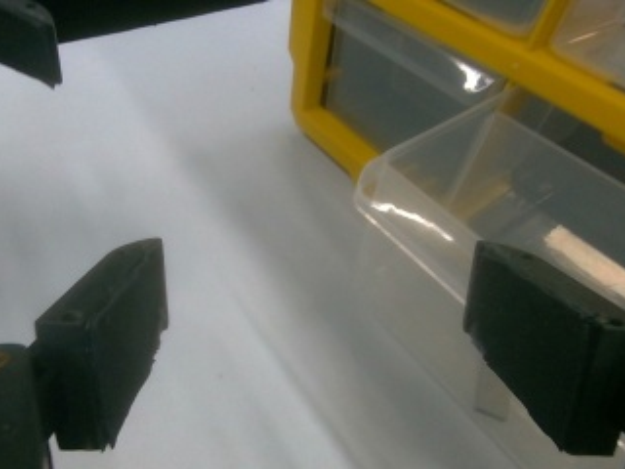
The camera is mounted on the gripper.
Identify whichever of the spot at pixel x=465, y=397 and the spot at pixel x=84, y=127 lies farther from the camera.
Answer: Looks like the spot at pixel x=84, y=127.
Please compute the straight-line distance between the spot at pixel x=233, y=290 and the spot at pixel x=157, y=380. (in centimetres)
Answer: It comes to 5.9 cm.
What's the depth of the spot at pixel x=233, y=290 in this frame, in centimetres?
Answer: Close to 22.6 cm.
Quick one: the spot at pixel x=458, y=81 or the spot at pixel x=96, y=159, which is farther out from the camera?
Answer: The spot at pixel x=96, y=159 is the farther one.
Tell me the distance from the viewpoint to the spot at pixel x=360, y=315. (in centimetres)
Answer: Its depth is about 22.7 cm.
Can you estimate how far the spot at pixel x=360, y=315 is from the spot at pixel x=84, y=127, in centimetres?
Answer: Around 23.3 cm, point to point.
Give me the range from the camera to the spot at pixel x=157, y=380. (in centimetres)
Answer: Estimated at 19.0 cm.
